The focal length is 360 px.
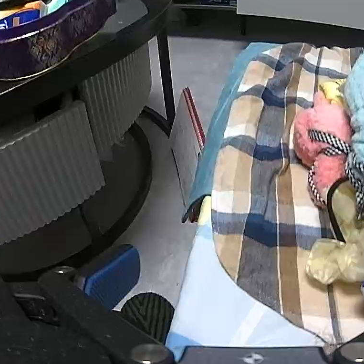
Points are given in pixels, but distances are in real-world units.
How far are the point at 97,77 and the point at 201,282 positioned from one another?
1.077 ft

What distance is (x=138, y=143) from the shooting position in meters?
0.799

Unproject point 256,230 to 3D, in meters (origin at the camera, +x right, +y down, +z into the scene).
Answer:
(0.046, 0.030, 0.217)

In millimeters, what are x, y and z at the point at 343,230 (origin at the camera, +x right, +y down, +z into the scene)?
(91, 29, 188)

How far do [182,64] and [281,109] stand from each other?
0.868 meters

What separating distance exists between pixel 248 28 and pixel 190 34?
9.02 inches

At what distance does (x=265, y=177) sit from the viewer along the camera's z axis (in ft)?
0.812

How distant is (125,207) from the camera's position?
26.15 inches

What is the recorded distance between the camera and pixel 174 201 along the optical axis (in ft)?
2.279

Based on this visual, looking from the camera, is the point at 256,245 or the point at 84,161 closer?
the point at 256,245

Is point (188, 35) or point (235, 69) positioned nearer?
point (235, 69)

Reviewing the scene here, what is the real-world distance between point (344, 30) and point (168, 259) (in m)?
1.169

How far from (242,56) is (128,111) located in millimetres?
197

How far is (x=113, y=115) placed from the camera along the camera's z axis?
49.5cm

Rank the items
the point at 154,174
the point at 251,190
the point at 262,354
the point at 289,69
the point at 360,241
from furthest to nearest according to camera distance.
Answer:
the point at 154,174, the point at 289,69, the point at 251,190, the point at 360,241, the point at 262,354

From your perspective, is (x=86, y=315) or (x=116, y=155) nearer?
(x=86, y=315)

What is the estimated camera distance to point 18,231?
396 mm

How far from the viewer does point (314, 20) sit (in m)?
0.937

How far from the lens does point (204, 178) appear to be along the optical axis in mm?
269

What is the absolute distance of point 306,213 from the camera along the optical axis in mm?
223

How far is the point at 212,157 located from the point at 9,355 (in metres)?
0.238

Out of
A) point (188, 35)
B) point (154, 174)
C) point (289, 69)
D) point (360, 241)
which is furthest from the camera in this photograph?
point (188, 35)

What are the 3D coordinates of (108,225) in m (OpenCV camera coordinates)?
(-0.133, 0.078, 0.632)
